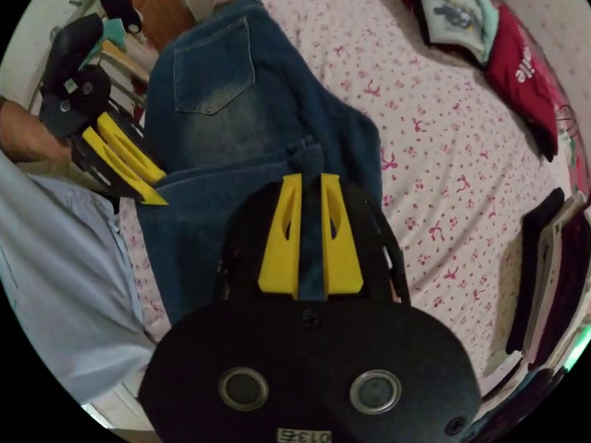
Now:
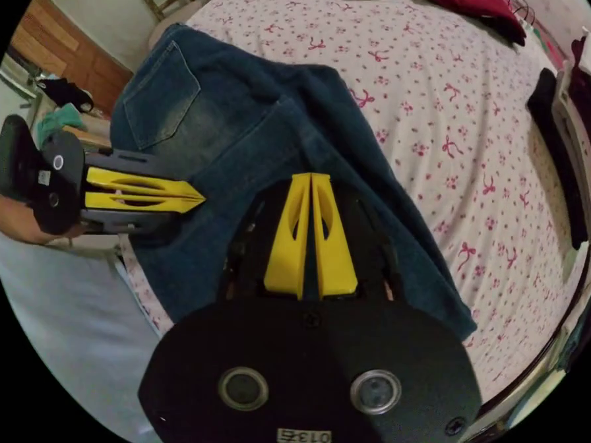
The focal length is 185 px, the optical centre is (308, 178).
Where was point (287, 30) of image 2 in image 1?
[353, 60]
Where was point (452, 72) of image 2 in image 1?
[472, 165]
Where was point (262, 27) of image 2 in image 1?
[332, 45]
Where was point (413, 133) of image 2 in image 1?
[413, 208]
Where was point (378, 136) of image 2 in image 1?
[384, 199]
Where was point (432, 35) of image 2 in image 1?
[474, 123]
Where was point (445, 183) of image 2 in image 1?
[417, 258]
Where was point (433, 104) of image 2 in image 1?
[441, 190]
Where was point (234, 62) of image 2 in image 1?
[294, 74]
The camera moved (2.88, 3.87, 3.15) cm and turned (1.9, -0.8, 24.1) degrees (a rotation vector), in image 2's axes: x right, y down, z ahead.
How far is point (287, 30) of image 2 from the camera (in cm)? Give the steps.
In image 1: (353, 60)
Lens distortion: too large to triangulate
Depth ≈ 24.9 cm
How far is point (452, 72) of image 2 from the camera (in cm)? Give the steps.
In image 1: (472, 165)
Lens distortion: too large to triangulate
Depth ≈ 20.5 cm
